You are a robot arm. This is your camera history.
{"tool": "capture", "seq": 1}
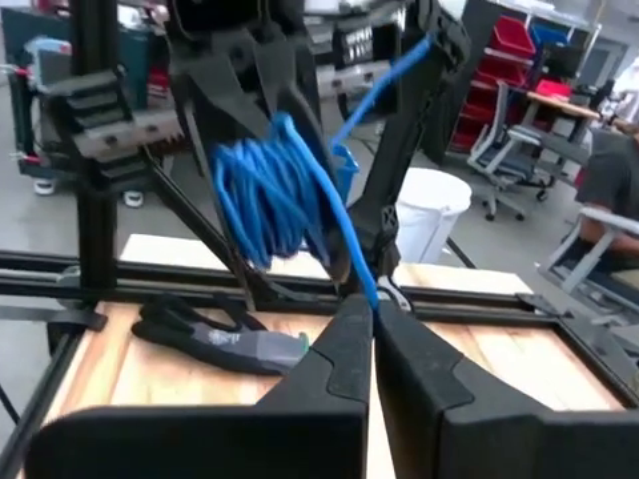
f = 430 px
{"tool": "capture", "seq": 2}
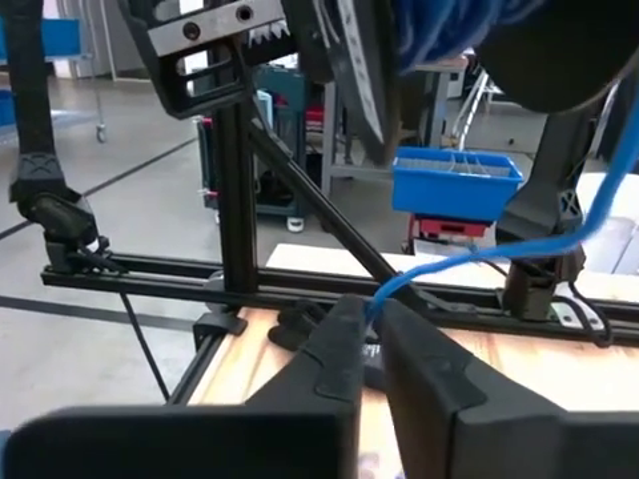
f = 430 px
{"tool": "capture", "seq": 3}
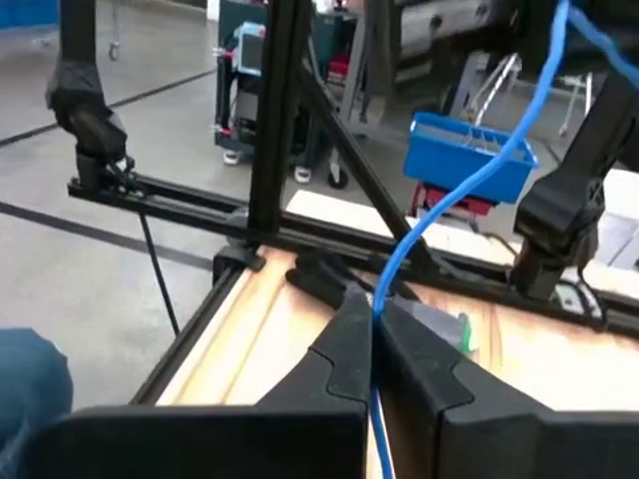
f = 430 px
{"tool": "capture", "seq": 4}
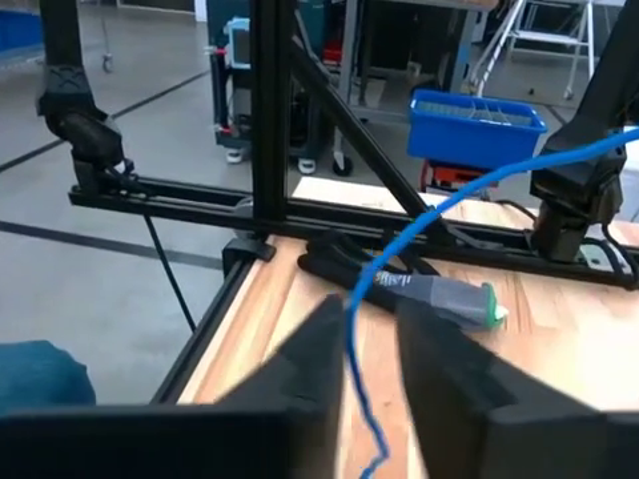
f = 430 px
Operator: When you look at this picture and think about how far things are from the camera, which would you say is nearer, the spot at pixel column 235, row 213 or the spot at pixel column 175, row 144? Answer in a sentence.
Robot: That would be the spot at pixel column 235, row 213.
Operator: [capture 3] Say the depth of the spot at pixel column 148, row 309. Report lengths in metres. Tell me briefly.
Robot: Approximately 1.5 m.
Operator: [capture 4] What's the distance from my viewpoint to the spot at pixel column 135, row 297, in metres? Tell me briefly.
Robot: 1.5 m.
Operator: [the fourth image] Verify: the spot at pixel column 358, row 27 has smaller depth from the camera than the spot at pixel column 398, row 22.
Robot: yes
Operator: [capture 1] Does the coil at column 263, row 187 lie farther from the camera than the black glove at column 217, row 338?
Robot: no
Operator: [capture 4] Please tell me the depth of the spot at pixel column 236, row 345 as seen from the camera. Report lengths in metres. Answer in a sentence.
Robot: It's roughly 0.4 m from the lens.
